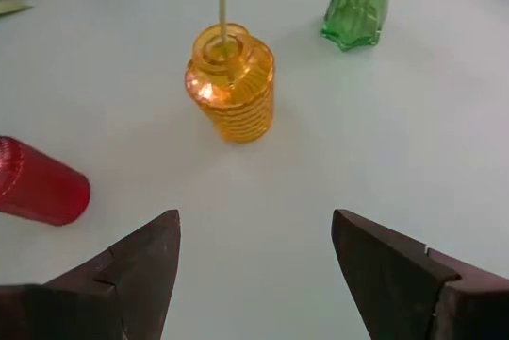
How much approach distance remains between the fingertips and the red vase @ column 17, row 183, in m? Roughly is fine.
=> 0.11
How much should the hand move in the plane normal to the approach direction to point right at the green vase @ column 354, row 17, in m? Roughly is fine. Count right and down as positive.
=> (0.10, -0.09)
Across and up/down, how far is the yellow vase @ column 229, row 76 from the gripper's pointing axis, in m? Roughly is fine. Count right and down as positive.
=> (-0.01, -0.04)
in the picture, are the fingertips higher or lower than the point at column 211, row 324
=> higher
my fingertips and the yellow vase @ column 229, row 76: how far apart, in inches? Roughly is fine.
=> 6
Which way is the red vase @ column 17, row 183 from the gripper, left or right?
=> left
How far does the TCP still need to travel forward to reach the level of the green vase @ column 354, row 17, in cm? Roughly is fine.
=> 22
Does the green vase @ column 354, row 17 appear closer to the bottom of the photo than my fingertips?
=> no
